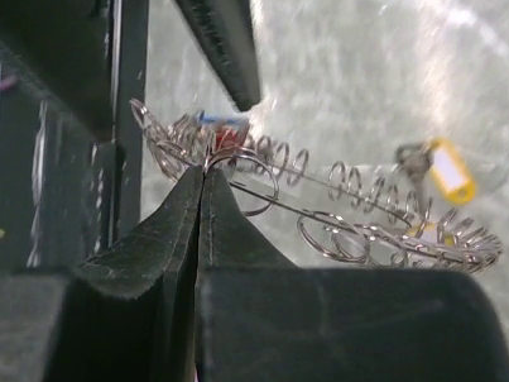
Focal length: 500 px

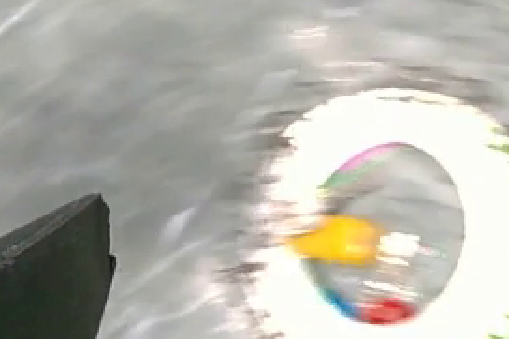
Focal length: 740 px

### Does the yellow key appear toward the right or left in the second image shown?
right

